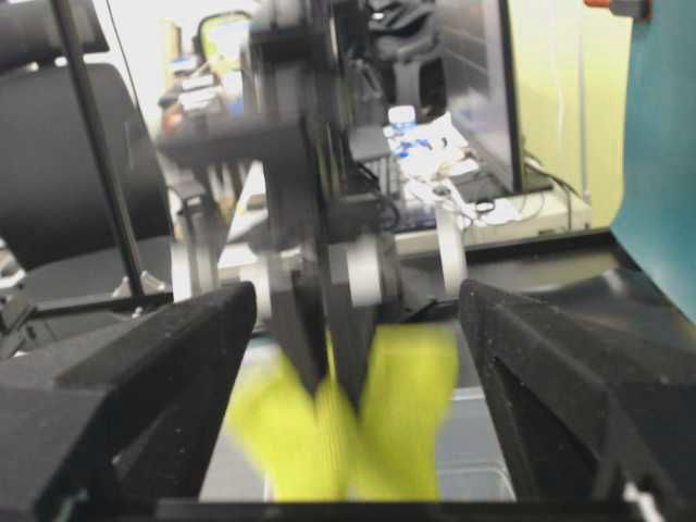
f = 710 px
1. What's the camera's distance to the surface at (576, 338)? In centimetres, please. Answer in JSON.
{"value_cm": 10.5}
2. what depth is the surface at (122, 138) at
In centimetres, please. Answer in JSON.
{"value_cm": 154.1}
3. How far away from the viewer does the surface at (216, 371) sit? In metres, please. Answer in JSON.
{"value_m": 0.134}
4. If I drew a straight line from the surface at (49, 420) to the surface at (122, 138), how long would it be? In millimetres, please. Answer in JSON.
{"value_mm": 1558}
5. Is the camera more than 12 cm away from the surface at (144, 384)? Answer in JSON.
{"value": false}
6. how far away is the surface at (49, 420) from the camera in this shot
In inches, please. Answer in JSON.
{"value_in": 3.2}
